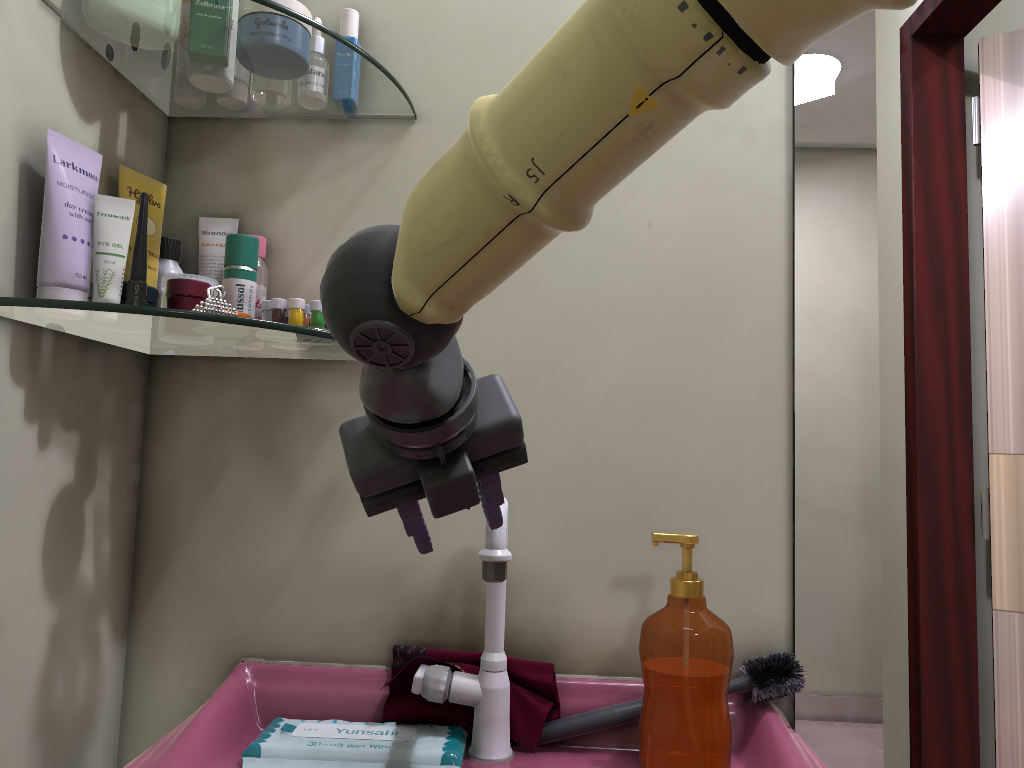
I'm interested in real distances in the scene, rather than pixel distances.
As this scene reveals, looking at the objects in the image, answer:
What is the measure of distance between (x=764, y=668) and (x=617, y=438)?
23.5cm

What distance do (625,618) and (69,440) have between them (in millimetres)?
503

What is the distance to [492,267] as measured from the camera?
346mm

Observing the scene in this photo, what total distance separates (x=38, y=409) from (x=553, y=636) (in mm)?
470

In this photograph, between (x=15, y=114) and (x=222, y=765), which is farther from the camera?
(x=222, y=765)

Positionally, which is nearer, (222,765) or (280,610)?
(222,765)

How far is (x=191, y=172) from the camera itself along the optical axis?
2.481 ft

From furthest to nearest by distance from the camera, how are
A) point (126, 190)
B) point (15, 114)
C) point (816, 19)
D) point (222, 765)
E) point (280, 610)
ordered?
1. point (280, 610)
2. point (126, 190)
3. point (222, 765)
4. point (15, 114)
5. point (816, 19)

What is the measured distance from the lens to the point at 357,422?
48.2 centimetres

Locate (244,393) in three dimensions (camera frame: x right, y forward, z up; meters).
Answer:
(-0.259, 0.733, -0.009)

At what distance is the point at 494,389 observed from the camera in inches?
19.27

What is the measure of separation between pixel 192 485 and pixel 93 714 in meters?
0.21

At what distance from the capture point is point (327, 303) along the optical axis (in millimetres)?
380

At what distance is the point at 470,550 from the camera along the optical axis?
0.71 metres

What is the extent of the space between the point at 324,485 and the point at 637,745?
0.37 metres

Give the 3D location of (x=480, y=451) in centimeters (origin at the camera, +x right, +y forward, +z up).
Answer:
(-2.0, 47.9, -4.3)

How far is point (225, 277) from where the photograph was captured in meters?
0.68

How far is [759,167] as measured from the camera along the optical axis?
28.87 inches

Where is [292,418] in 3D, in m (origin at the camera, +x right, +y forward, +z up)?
(-0.211, 0.728, -0.033)

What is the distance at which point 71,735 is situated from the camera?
63.4 cm

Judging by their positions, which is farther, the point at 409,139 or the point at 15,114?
the point at 409,139

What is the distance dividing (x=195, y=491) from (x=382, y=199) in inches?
13.21

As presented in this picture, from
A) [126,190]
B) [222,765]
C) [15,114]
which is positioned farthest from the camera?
[126,190]
